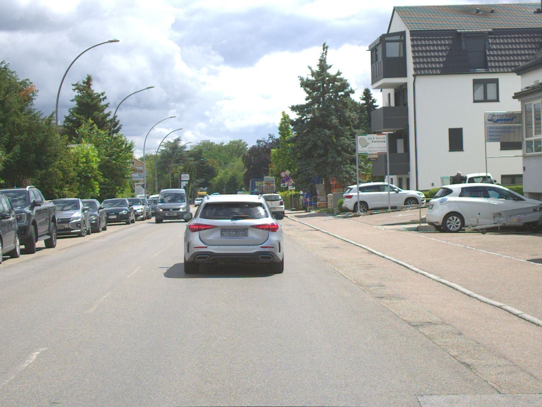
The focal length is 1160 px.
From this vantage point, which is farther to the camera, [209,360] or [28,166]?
[28,166]

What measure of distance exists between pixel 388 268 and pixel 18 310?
9.16 metres

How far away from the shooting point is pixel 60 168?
199ft

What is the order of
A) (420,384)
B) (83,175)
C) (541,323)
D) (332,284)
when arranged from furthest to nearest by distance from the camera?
(83,175), (332,284), (541,323), (420,384)

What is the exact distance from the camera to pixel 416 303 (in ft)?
50.3

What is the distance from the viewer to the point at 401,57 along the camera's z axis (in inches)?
2758

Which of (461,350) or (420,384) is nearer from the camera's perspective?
(420,384)

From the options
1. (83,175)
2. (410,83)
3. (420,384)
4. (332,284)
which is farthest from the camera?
(410,83)

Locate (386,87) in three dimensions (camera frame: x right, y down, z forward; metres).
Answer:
(7.45, -7.40, 74.70)

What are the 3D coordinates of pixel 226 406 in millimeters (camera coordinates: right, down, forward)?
(-311, 1413, 8146)

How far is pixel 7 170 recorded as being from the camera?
43757 millimetres

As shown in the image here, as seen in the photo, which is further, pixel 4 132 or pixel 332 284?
pixel 4 132

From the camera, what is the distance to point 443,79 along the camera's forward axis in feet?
221

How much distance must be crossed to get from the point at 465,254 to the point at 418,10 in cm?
5013

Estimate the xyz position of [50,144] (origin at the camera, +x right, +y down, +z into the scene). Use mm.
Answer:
(-9226, -2443, 48447)

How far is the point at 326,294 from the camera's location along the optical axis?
16.7 meters

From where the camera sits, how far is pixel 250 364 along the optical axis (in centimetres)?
1022

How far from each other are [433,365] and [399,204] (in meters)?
50.1

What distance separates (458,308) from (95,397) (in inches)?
283

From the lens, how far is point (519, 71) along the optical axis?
6750 centimetres

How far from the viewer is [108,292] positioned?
678 inches

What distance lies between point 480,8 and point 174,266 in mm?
53488

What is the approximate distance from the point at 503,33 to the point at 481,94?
3.99 metres
